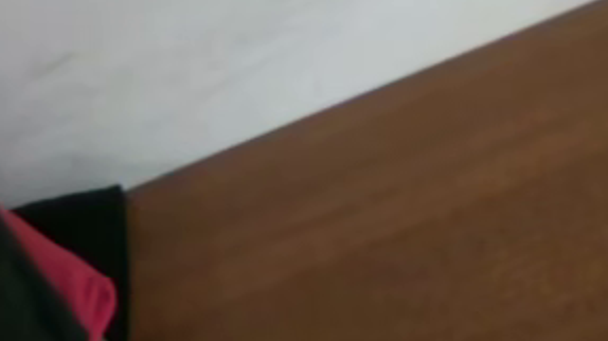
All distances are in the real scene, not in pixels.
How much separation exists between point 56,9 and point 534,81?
0.402 m

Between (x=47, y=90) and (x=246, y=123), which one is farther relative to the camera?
(x=246, y=123)

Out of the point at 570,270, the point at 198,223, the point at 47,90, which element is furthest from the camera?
the point at 198,223

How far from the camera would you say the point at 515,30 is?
25.31 inches

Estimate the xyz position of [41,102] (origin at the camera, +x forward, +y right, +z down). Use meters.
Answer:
(0.567, -0.211, -0.055)

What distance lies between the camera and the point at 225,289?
1.932 ft

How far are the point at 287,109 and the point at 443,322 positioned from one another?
248 millimetres

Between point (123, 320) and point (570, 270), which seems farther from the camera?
point (123, 320)

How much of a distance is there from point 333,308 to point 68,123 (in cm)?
27.1

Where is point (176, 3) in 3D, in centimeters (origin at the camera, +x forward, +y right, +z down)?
(52.5, -9.6, -12.7)

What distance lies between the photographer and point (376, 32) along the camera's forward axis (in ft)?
1.968

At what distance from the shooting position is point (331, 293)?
55.8 centimetres

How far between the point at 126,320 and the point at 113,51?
0.741ft

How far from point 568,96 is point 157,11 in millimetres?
353

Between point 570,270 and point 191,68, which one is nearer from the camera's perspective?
point 570,270

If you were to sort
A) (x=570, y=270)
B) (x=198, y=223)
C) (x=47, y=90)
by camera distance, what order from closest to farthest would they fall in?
(x=570, y=270), (x=47, y=90), (x=198, y=223)

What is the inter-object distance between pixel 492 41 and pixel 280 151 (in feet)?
0.746

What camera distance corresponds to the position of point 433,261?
1.794 feet

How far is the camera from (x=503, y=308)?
0.511m

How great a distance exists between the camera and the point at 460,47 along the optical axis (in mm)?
641

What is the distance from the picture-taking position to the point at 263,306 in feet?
1.871

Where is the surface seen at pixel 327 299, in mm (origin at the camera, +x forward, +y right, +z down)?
(557, 20, 104)

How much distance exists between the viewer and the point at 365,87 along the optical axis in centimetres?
65.0
